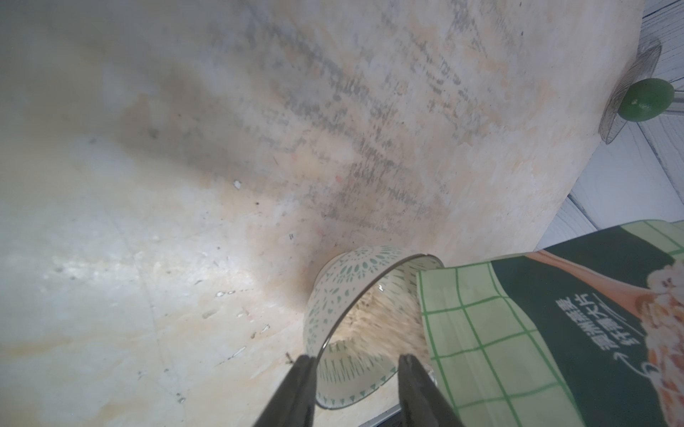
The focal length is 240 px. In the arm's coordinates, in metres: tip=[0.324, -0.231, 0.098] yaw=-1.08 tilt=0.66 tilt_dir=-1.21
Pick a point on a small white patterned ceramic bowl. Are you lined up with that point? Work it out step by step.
Small white patterned ceramic bowl: at (347, 380)
Going straight down, the gripper lands at: (270, 252)
Offset right in the picture ≈ 0.024 m
Offset up in the picture ≈ -0.095 m
Picture right, in the arm's axes = (cos(yaw), sin(yaw)) = (cos(-1.08), sin(-1.08)) = (0.471, -0.882)
Picture up, in the arm's axes = (-sin(yaw), cos(yaw)) = (0.882, 0.471)
Move = offset right * picture right + offset up * picture up = 0.024 * (0.471, -0.882) + (-0.095) * (0.882, 0.471) = (-0.072, -0.066) m
Goal = tip + move = (0.324, -0.231) + (-0.072, -0.066) = (0.252, -0.297) m
Distance to move = sqrt((-0.072)^2 + (-0.066)^2) = 0.098 m
Lined up (within 0.02 m)? 0.098 >= 0.02, so no
